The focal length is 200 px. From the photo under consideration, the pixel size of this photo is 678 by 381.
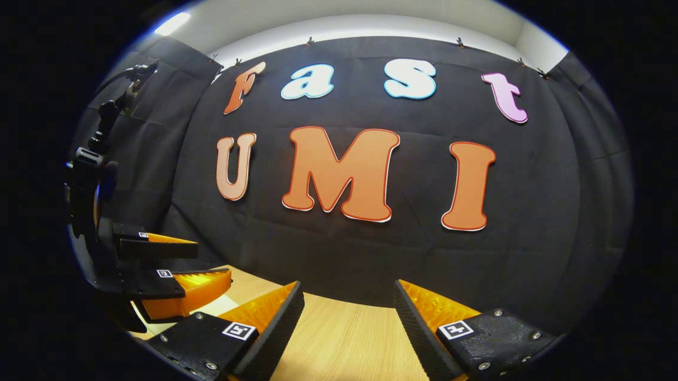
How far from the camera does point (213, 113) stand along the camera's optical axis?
0.84m

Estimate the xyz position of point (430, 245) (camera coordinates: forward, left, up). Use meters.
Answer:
(0.519, -0.278, -0.189)

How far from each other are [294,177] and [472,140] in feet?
2.00

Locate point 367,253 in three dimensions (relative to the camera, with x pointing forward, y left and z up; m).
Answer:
(0.573, -0.087, -0.224)

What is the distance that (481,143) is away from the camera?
0.48 meters

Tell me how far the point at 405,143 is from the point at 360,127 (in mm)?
154

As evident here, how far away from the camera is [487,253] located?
0.46 m

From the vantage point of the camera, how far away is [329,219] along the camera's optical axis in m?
0.61

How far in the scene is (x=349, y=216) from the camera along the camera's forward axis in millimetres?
586

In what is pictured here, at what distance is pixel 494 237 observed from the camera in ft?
1.50

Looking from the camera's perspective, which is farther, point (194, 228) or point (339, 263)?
point (194, 228)

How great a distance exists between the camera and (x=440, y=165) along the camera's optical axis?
1.712ft

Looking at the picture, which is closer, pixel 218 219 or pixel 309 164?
pixel 309 164

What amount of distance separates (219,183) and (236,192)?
0.13 m

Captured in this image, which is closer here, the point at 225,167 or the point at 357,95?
the point at 357,95

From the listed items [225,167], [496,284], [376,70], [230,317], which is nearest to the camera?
[230,317]

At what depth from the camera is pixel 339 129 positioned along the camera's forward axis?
0.61m

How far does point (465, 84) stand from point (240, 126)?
37.28 inches

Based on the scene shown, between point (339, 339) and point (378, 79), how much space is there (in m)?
0.96

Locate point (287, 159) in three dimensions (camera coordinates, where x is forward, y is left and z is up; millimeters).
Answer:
(661, 180, 123)

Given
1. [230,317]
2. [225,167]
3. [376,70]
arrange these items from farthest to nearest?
[225,167], [376,70], [230,317]

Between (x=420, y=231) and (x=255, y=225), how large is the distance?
59.2 centimetres

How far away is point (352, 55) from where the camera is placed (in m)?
0.63
